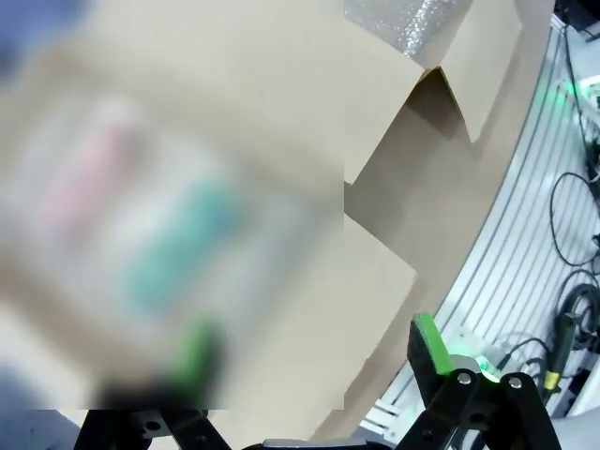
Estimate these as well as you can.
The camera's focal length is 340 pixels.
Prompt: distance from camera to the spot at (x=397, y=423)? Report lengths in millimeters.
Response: about 517 mm

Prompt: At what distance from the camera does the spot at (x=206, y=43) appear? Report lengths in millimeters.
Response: about 274 mm

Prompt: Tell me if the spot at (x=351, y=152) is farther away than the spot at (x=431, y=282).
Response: nope

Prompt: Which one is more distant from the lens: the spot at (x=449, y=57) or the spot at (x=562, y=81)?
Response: the spot at (x=562, y=81)

